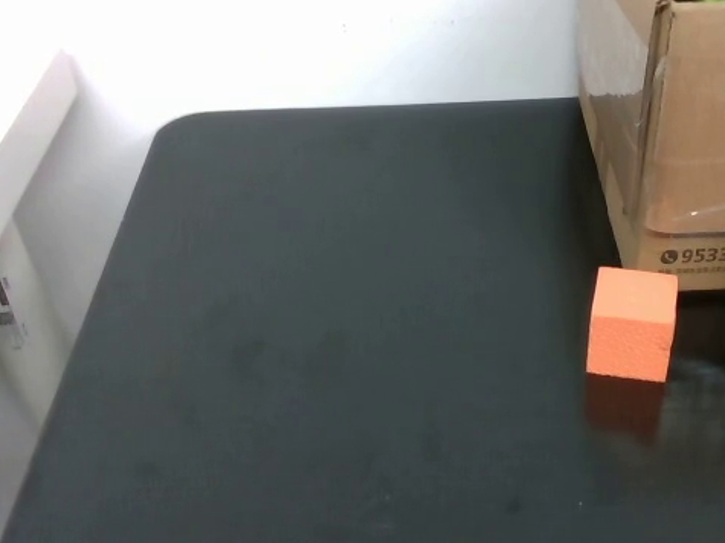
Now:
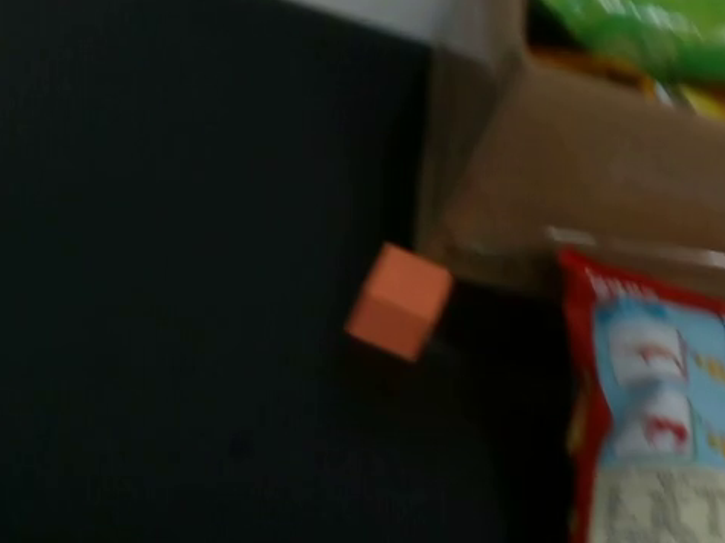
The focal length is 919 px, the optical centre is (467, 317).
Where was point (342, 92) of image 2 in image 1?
[504, 163]
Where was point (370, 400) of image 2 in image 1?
[632, 431]
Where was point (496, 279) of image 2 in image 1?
[724, 277]
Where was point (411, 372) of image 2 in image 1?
[669, 394]
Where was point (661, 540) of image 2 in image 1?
out of view
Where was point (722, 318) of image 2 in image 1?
out of view
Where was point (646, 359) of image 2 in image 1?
out of view
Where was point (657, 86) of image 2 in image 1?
out of view
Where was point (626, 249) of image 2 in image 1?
out of view
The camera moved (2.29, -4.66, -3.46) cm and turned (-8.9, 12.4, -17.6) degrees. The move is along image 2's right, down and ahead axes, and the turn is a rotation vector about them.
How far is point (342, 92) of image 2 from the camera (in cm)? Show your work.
Match in image 1: (504, 163)
Lens distortion: small
With the camera's turn undone = (504, 163) rotated by (8.9, -12.4, 17.6) degrees = (374, -1)
Shift in y = -1 - 92 = -93 px
Pixels from centre = -1 - 317 = -318 px
Depth = (focal length * move down - pixels from centre * move ahead) / shift = (919 * (-4.66) - (-318) * (-3.46)) / (-93) = (-4282.54 - 1100.28) / (-93) = -5382.82 / (-93) = 57.9 cm
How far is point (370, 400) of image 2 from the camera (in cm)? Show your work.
Match in image 1: (632, 431)
Lens distortion: small
With the camera's turn undone = (632, 431) rotated by (8.9, -12.4, 17.6) degrees = (414, 302)
Shift in y = 302 - 400 = -98 px
Pixels from centre = 302 - 317 = -15 px
Depth = (focal length * move down - pixels from centre * move ahead) / shift = (919 * (-4.66) - (-15) * (-3.46)) / (-98) = (-4282.54 - 51.9) / (-98) = -4334.44 / (-98) = 44.2 cm
